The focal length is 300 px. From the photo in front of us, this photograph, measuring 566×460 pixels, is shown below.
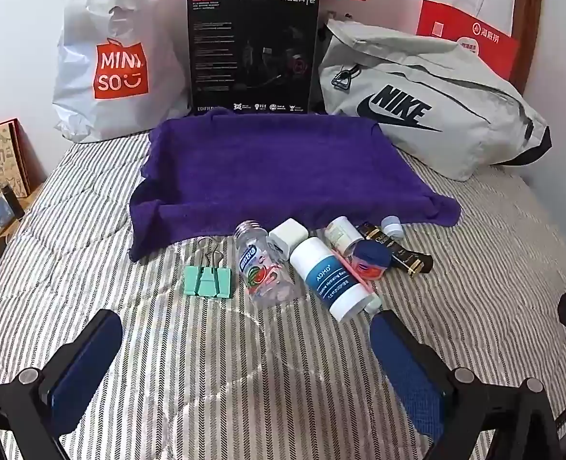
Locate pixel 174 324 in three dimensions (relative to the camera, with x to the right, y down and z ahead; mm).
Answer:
(-90, 81, 229)

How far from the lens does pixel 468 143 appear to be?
0.376 metres

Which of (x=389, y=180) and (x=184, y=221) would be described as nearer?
(x=184, y=221)

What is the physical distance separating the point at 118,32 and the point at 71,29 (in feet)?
0.326

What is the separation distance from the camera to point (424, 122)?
0.402 m

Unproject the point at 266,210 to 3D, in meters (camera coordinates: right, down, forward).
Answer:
(-0.016, -0.019, 0.291)

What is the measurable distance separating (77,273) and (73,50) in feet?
1.126

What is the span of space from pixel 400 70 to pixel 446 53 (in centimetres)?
9.4

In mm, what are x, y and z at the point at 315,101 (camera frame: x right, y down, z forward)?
(71, -255, 553)

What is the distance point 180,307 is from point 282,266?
0.096 metres

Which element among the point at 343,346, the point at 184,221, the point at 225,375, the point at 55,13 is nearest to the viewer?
the point at 225,375

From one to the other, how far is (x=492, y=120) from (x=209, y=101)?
0.471 meters

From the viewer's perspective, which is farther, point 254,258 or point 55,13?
point 55,13

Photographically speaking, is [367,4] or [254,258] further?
[367,4]

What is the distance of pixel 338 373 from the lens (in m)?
0.214

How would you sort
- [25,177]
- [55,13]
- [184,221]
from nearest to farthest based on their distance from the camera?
1. [184,221]
2. [55,13]
3. [25,177]

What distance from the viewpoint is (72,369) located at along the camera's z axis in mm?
62

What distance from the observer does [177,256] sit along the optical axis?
280 millimetres

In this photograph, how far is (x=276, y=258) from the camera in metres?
0.247

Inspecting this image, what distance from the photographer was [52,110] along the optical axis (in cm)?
49.6

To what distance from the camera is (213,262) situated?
280 mm

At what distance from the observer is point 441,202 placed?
1.057 ft

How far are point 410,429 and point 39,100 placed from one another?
2.826ft
